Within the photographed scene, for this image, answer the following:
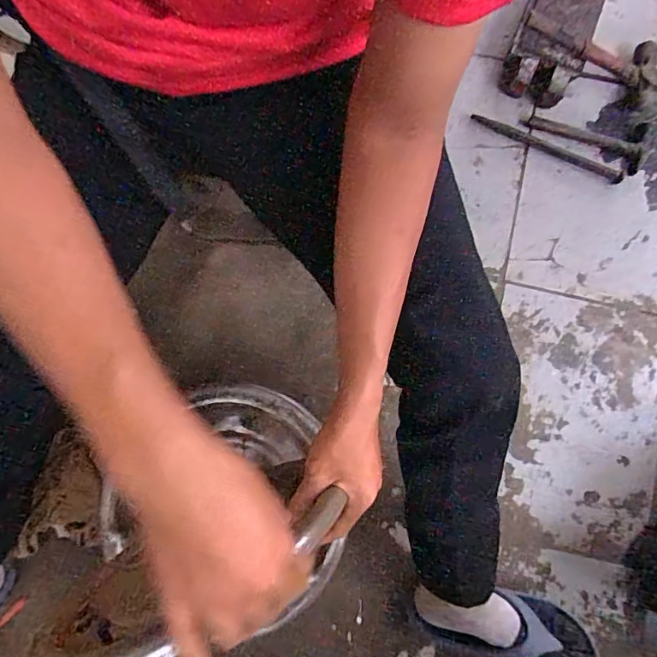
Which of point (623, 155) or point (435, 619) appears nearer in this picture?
point (435, 619)

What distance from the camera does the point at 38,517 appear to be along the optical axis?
2.387 ft

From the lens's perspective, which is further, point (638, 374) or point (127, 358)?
point (638, 374)

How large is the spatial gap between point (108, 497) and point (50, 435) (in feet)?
0.694

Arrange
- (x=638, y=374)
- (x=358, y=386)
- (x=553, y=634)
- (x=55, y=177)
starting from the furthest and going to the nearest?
(x=638, y=374) > (x=553, y=634) > (x=358, y=386) > (x=55, y=177)

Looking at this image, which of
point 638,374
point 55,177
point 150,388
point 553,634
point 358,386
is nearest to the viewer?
point 150,388

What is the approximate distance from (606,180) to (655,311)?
235 mm

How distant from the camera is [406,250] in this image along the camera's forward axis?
1.284 ft

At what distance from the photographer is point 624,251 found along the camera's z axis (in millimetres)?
808

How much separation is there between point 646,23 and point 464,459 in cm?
83.0

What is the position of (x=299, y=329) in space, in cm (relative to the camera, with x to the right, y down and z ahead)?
(-4.9, 0.2, 82.7)

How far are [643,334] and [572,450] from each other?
0.737 ft

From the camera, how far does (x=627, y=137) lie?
2.716ft

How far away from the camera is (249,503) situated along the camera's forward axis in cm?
27.2

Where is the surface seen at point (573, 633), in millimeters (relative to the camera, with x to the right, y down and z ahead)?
(332, 413, 652)

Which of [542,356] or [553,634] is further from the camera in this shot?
[542,356]

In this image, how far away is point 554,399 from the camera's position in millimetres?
792

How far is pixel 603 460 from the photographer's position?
0.791 m

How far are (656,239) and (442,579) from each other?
65.0cm

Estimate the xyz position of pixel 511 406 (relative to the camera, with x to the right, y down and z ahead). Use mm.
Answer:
(182, 78, 481)

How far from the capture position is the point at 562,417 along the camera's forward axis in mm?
787

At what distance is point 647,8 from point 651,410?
0.687 m

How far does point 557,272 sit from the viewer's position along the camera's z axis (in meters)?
0.814
